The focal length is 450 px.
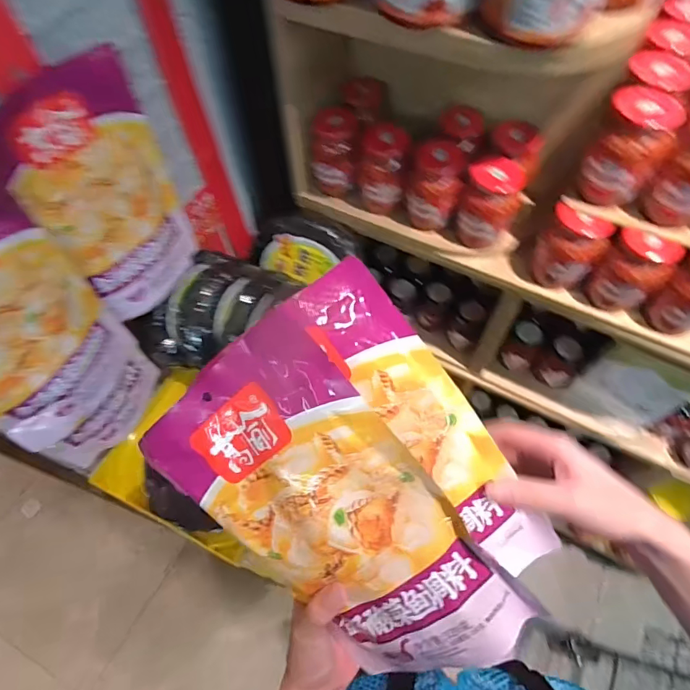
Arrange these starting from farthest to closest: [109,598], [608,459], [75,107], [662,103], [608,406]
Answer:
[109,598]
[608,459]
[608,406]
[662,103]
[75,107]

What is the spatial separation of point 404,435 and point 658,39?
641mm

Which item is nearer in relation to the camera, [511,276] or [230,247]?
[511,276]

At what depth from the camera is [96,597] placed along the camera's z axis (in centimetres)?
143.6

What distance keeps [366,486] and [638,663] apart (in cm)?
101.9

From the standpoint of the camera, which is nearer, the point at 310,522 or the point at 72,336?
the point at 310,522

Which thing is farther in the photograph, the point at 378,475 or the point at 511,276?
the point at 511,276

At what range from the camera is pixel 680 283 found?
1.870 feet

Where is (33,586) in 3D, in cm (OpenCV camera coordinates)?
(-100.0, 77.4, 145.5)

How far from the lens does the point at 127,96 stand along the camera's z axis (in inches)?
19.76

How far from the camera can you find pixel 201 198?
2.430 ft

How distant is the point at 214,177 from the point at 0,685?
1.598 m

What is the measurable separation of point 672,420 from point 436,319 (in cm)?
45.8

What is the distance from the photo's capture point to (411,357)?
0.349 metres

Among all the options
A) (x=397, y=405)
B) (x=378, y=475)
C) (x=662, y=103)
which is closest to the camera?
(x=378, y=475)

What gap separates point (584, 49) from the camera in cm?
46.2

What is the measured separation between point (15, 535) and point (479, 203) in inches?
69.62

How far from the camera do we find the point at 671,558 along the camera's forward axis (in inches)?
13.87

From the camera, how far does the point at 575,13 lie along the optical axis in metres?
0.414

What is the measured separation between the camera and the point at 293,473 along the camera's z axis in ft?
1.077

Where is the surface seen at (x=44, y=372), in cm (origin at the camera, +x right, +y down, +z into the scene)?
(-34.5, 3.2, 52.2)

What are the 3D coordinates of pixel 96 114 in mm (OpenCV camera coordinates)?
(-264, -245, 481)

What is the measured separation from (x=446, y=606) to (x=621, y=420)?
27.91 inches
